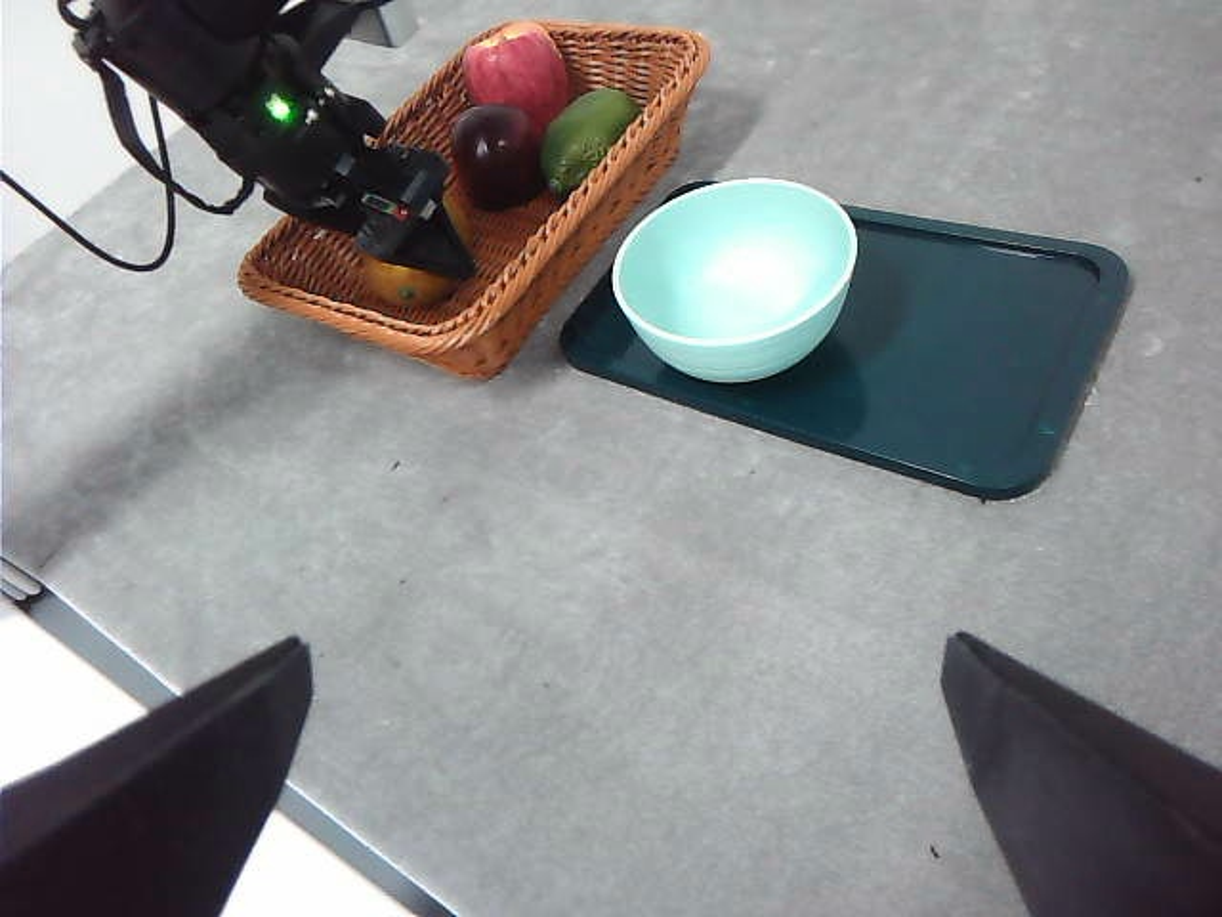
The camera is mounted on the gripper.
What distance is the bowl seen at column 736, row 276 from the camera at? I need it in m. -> 0.471 m
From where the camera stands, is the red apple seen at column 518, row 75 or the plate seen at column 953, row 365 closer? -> the plate
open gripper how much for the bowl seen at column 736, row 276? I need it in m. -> 0.118 m
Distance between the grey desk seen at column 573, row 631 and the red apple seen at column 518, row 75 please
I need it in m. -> 0.375 m
